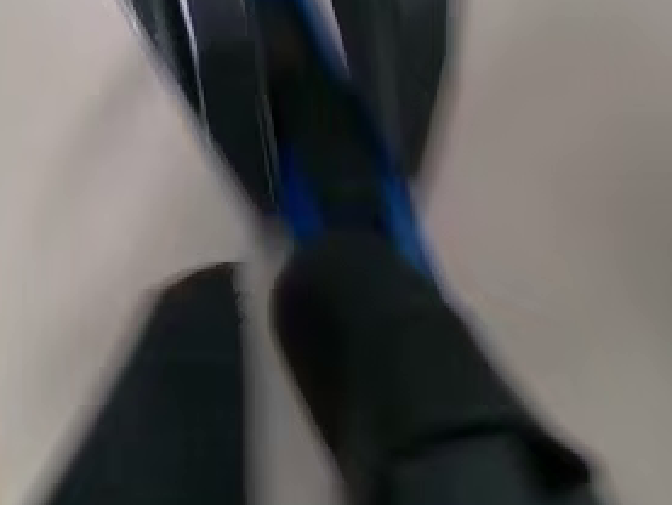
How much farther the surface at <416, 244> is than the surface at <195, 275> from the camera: 1 in.
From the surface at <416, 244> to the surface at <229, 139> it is 1 in.
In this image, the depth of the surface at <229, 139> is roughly 4 in.
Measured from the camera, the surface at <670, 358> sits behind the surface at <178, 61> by 1 in.
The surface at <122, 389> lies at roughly 3 in from the camera.
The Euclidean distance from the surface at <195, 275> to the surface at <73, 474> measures 1 in.
